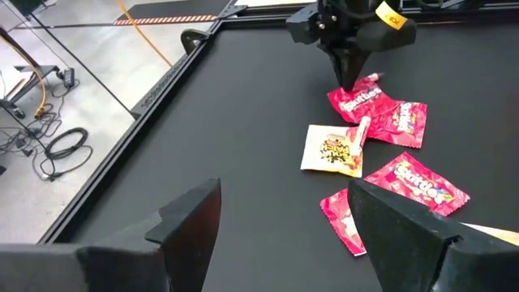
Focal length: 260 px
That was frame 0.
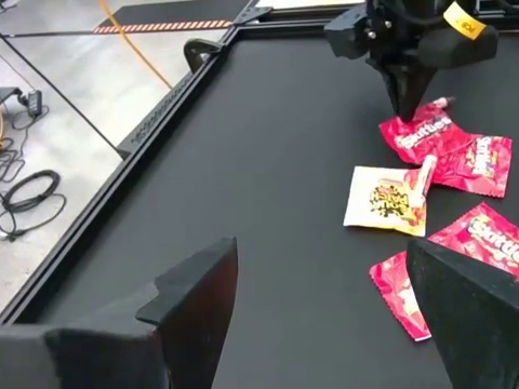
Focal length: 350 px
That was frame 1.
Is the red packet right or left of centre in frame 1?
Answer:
right
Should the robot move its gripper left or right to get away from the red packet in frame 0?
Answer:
left
